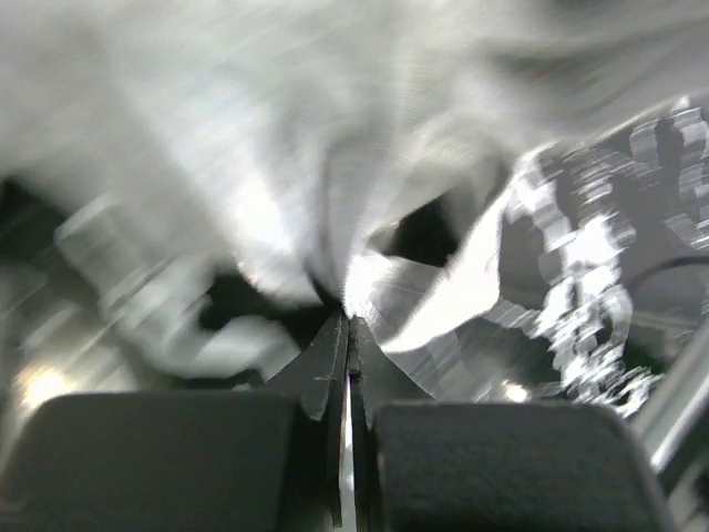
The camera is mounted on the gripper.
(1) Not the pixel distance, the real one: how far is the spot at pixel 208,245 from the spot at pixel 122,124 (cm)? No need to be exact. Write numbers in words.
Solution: four centimetres
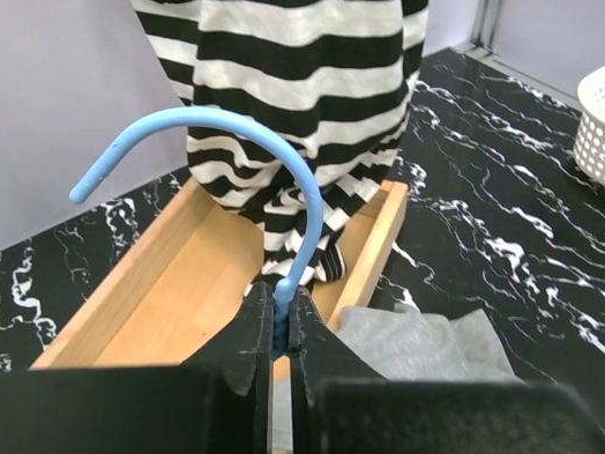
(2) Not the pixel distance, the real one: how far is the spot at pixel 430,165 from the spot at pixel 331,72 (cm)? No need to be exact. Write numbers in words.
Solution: thirty-five centimetres
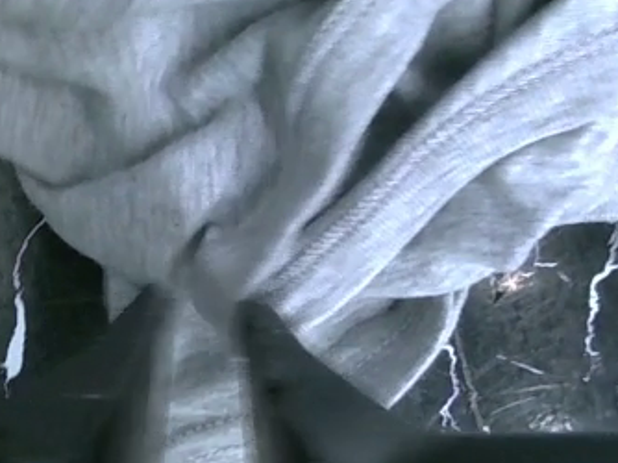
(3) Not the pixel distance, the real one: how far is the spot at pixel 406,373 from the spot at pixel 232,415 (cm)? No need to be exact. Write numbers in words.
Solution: four centimetres
